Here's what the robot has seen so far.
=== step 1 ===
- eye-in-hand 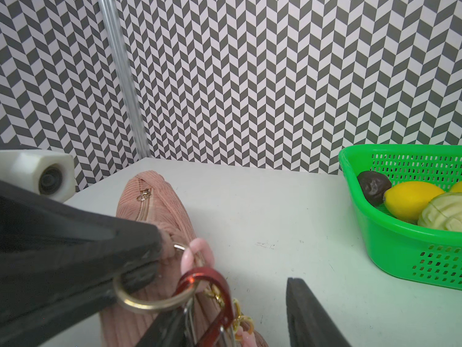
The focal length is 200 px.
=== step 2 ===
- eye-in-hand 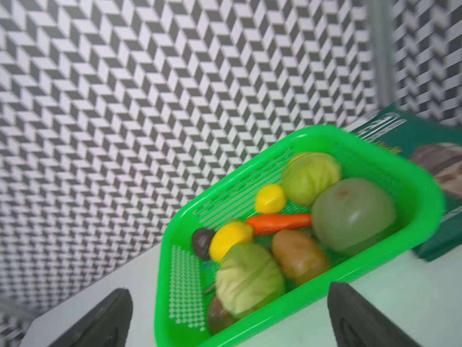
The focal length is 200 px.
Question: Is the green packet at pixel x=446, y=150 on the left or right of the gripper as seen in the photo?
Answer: Right.

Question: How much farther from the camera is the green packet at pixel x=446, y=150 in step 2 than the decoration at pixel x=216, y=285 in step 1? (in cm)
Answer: 20.4 cm.

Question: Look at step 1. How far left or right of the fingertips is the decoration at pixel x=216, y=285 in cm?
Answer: Left 0.4 cm.

